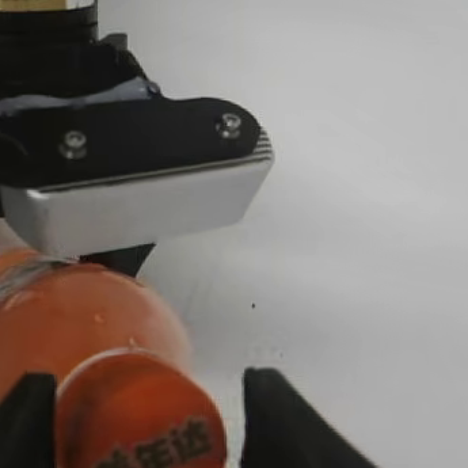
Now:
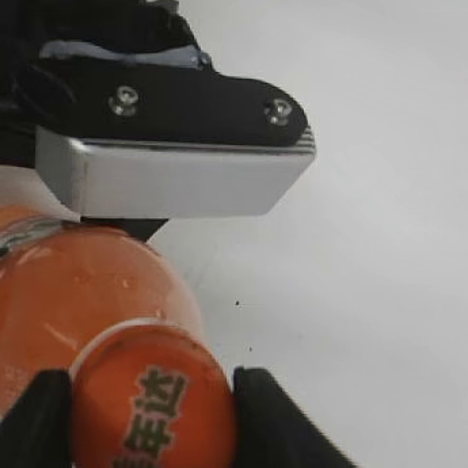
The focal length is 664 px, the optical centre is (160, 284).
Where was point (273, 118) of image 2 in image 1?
[224, 133]
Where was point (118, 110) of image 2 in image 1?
[69, 155]
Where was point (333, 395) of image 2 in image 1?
[365, 380]
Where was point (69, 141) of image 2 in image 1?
[27, 192]
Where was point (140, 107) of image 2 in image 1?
[88, 148]
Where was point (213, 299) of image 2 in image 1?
[227, 306]
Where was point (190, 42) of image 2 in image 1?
[138, 73]
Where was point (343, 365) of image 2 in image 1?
[371, 349]
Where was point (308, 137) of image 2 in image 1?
[264, 143]
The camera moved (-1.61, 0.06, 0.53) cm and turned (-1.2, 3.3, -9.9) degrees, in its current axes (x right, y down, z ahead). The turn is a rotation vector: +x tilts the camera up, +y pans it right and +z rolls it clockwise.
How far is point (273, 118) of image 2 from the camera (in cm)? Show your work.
In image 1: (224, 133)
Lens distortion: small
Corrected for the turn = (224, 133) rotated by (1.2, -3.3, 9.9) degrees = (212, 129)
Shift in x = 212 - 273 = -61 px
Pixels from centre = 212 - 160 = 52 px
Depth = (focal length × move right - pixels from centre × move ahead) / shift = (664 × (-1.61) - 52 × 0.53) / (-61) = (-1069.04 - 27.56) / (-61) = -1096.6 / (-61) = 18.0 cm
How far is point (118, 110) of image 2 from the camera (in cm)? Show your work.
In image 1: (69, 155)
Lens distortion: small
Corrected for the turn = (69, 155) rotated by (1.2, -3.3, 9.9) degrees = (55, 122)
Shift in x = 55 - 118 = -63 px
Pixels from centre = 55 - 160 = -105 px
Depth = (focal length × move right - pixels from centre × move ahead) / shift = (664 × (-1.61) - (-105) × 0.53) / (-63) = (-1069.04 - (-55.65)) / (-63) = -1013.39 / (-63) = 16.1 cm
